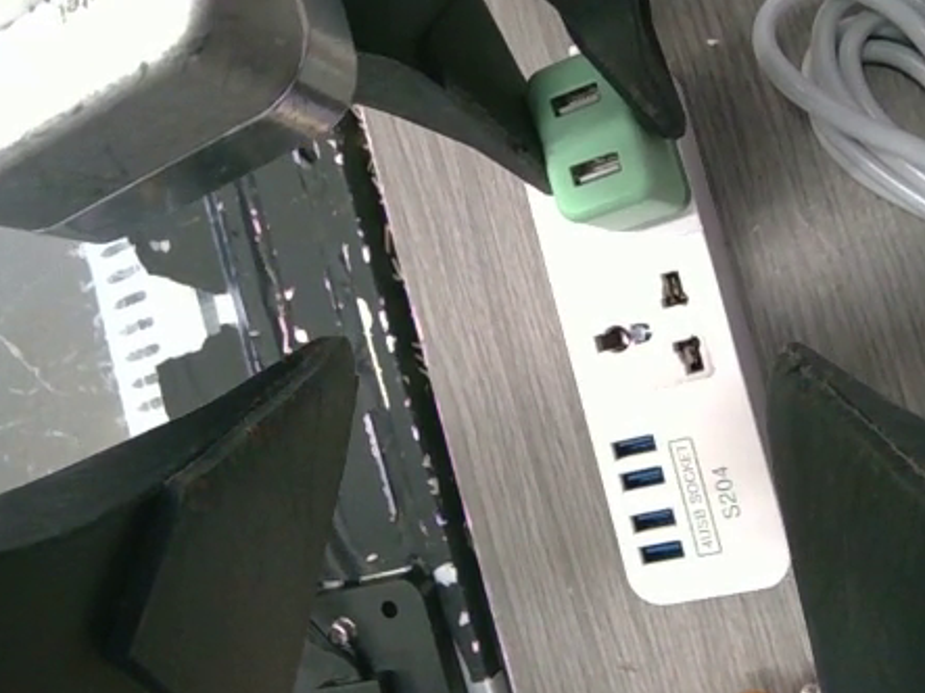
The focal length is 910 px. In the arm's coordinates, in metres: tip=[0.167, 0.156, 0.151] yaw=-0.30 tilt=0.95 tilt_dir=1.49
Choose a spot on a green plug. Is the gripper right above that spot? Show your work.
Green plug: at (617, 174)
Spot straight below the gripper: (678, 331)
Error right in the image: about -0.007 m
Error up in the image: about 0.040 m
Image right, in the arm's axes = (cos(yaw), sin(yaw)) = (cos(-0.30), sin(-0.30)) = (0.955, -0.296)
Image up, in the arm's axes = (-sin(yaw), cos(yaw)) = (0.296, 0.955)
Move = error right * image right + error up * image up = -0.007 * (0.955, -0.296) + 0.040 * (0.296, 0.955) = (0.005, 0.040) m
Goal = tip + move = (0.167, 0.156) + (0.005, 0.040) = (0.172, 0.196) m
Length of the move = sqrt(0.005^2 + 0.040^2) = 0.040 m
Lined up (within 0.02 m)? 0.040 >= 0.02, so no
